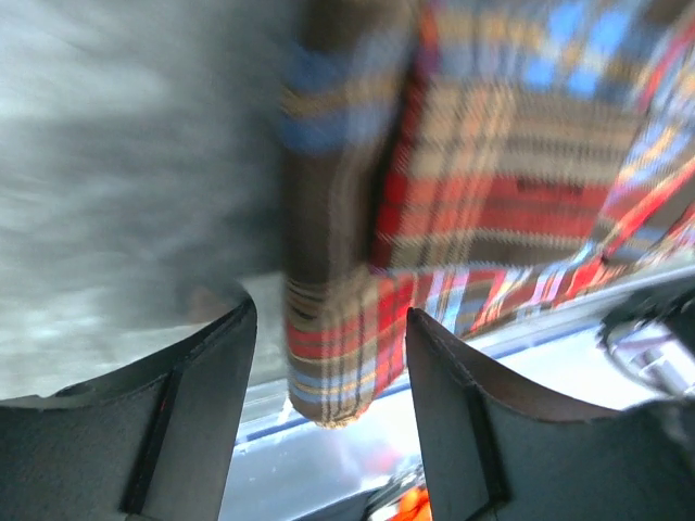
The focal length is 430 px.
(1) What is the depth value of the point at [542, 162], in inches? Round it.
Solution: Roughly 4 in.
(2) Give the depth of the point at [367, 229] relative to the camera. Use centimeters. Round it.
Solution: Roughly 11 cm.
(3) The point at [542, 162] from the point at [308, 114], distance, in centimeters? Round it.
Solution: Roughly 7 cm.
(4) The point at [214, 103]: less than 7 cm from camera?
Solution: Nope.
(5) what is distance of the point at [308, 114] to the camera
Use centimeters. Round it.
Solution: Roughly 8 cm.
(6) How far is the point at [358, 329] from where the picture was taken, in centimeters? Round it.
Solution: Roughly 15 cm.
